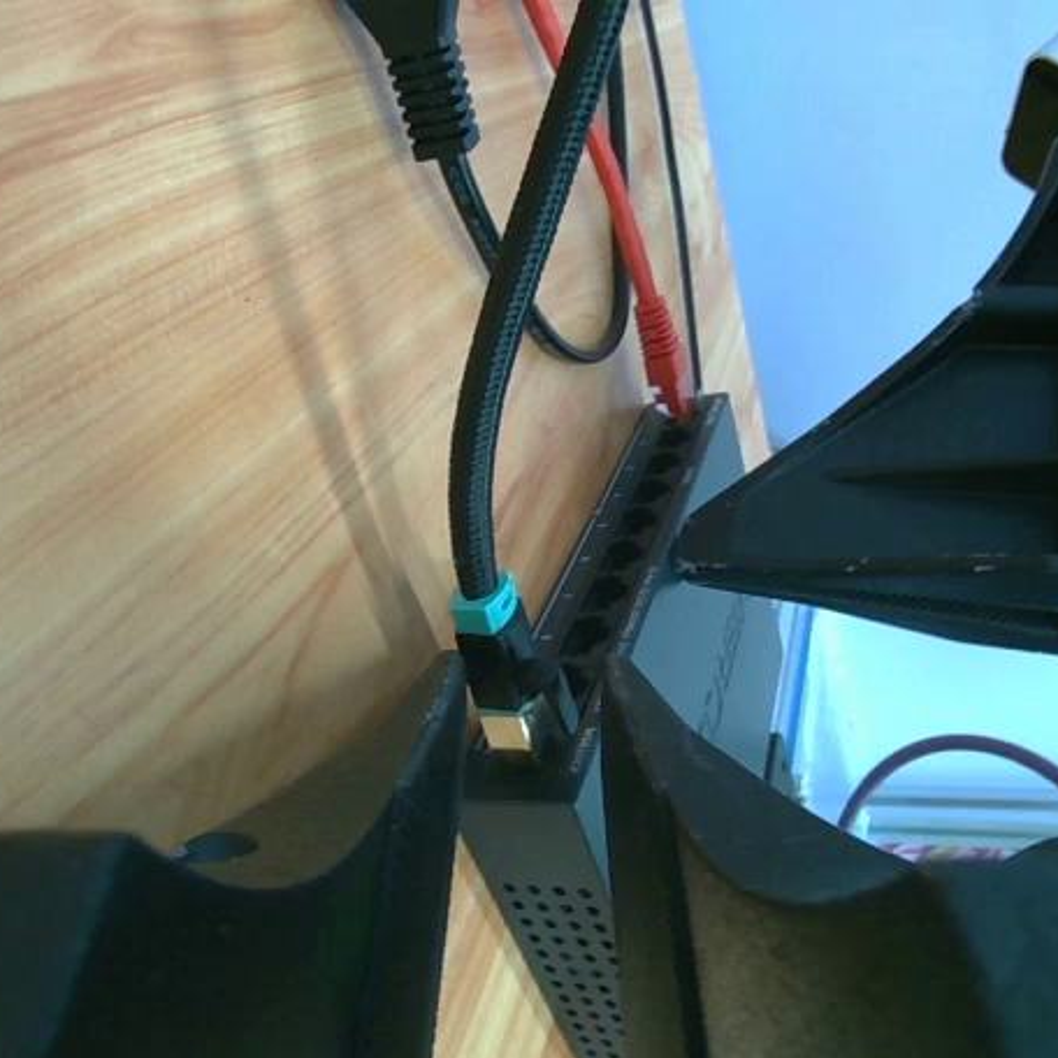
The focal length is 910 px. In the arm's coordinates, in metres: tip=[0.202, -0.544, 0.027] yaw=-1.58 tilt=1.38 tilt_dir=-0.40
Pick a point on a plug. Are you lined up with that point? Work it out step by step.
Plug: at (416, 35)
Spot straight below the gripper: (522, 688)
Gap right in the picture ≈ -0.039 m
Gap up in the picture ≈ 0.099 m
Picture right, in the arm's axes = (cos(yaw), sin(yaw)) = (cos(-1.58), sin(-1.58)) = (-0.009, -1.000)
Picture up, in the arm's axes = (-sin(yaw), cos(yaw)) = (1.000, -0.009)
Move = gap right · picture right + gap up · picture up = -0.039 · (-0.009, -1.000) + 0.099 · (1.000, -0.009) = (0.099, 0.038) m
Target = tip + move = (0.202, -0.544) + (0.099, 0.038) = (0.301, -0.506) m
Length of the move = √(0.099² + 0.038²) = 0.106 m
Lined up (within 0.02 m)? 0.106 ≥ 0.02, so no
